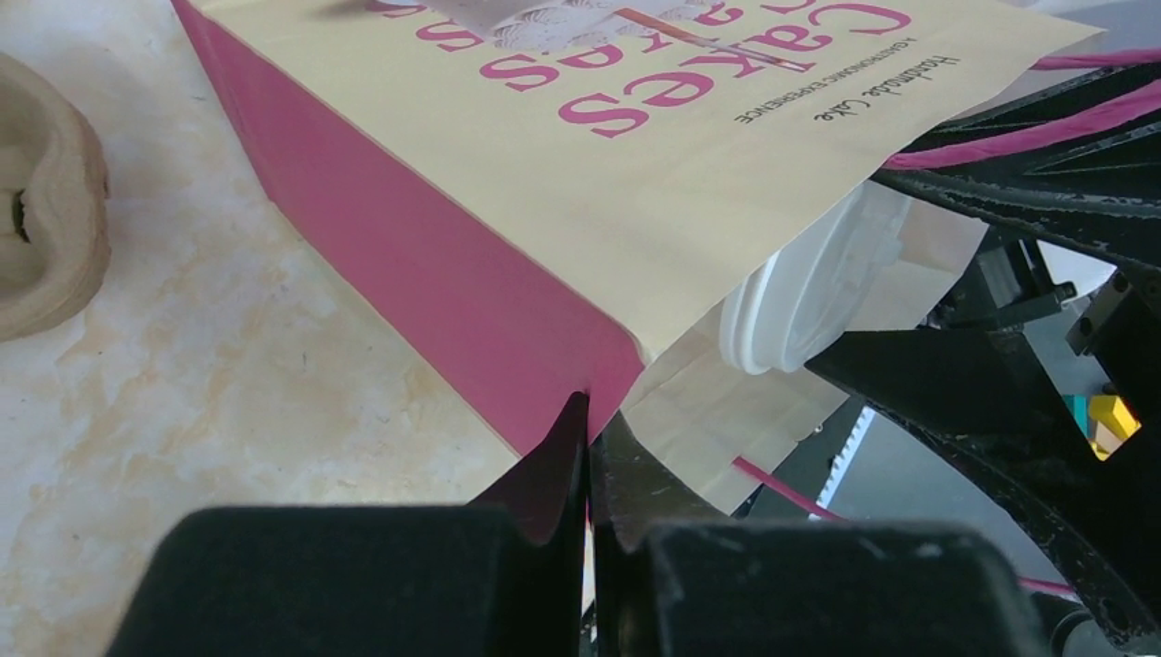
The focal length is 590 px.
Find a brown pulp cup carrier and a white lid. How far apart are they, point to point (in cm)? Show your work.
Brown pulp cup carrier: at (54, 238), depth ≈ 21.5 cm
White lid: at (787, 311), depth ≈ 16.9 cm
Offset in the image plane ≈ 25.5 cm
Depth offset = 21.5 − 16.9 = 4.6 cm
Straight-line distance = √(offset in the image plane² + depth offset²) = √(25.5² + 4.6²) = 25.9 cm
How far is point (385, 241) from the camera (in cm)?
18.4
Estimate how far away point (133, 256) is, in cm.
28.3
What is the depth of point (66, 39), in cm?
27.9
